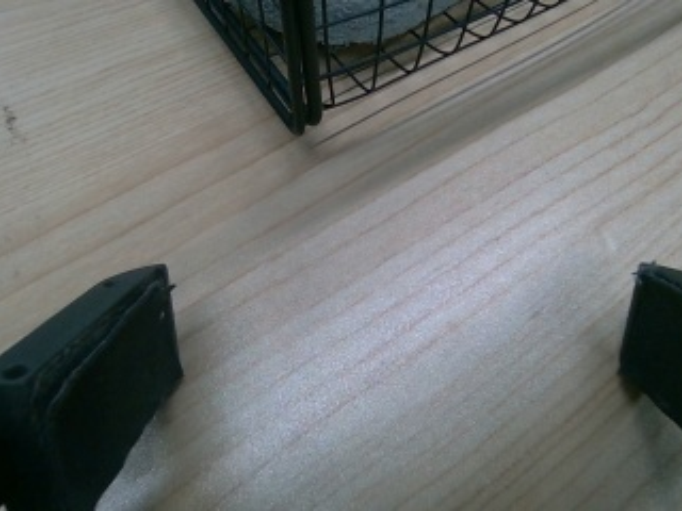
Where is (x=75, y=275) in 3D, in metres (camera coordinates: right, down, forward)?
(-0.064, 0.005, 0.112)

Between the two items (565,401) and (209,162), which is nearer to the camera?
(565,401)

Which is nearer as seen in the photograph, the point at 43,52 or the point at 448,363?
the point at 448,363

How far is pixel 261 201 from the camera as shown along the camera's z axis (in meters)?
0.12

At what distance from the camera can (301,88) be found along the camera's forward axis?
0.11 metres

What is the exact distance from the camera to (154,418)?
0.10 meters

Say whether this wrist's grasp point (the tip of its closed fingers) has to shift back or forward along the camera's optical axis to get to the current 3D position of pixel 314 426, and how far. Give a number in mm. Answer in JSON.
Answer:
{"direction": "back", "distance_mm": 19}

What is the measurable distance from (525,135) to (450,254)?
44 millimetres

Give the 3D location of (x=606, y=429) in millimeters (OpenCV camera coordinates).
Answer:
(54, 35, 93)

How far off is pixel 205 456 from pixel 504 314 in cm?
7.1

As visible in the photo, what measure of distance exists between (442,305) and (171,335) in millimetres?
58

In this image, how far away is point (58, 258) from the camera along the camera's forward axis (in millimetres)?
114

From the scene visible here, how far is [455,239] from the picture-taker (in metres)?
0.11

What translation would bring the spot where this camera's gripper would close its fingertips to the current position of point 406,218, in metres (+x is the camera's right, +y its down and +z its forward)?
(0.005, -0.017, 0.003)

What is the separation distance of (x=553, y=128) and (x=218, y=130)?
0.09m

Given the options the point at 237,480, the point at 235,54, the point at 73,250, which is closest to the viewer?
the point at 237,480

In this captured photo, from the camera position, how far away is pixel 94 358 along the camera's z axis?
6.3 cm

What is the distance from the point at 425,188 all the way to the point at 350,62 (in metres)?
0.05

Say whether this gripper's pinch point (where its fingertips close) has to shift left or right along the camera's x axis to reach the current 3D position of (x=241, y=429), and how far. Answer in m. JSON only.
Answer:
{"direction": "left", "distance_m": 0.032}

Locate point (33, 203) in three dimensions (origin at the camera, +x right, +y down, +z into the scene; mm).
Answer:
(-81, -14, 122)

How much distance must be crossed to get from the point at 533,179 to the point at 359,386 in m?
0.07

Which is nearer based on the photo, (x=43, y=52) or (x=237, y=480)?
(x=237, y=480)

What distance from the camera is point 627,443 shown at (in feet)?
0.30

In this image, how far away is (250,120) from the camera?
13.3cm

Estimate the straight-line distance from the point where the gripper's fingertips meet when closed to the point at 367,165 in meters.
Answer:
0.03

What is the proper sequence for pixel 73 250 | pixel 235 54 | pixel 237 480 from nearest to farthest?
pixel 237 480 → pixel 73 250 → pixel 235 54

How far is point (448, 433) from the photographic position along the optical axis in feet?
0.31
